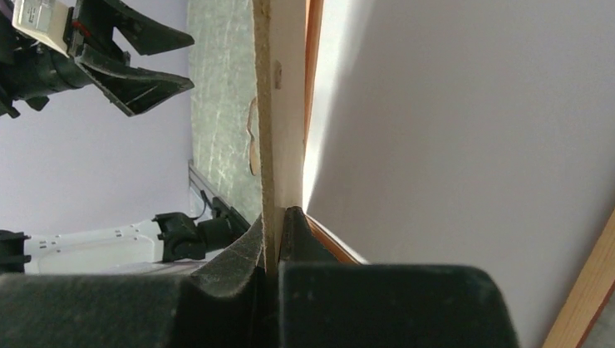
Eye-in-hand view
Prompt: How far back from the lens is point 561,257? I need it in cm.
Response: 23.4

Prompt: How far from the camera would you say point 363,197 is? I need it in cm.
Response: 38.6

Prompt: camera to point 558,187 distance pls
I need it in cm.
Response: 22.9

Prompt: Is point 521,243 less than 40 cm away from where the picture was taken? (yes/no)
Response: Yes

Prompt: Tell which is farther away: point 489,271 or point 213,23.
Response: point 213,23

